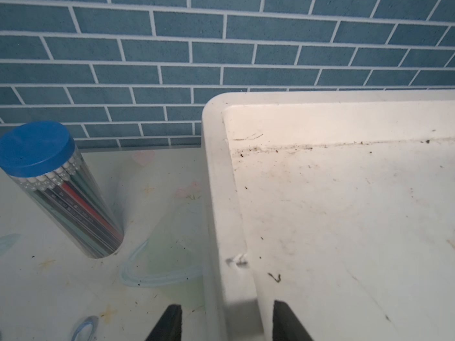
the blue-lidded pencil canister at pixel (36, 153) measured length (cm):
20.2
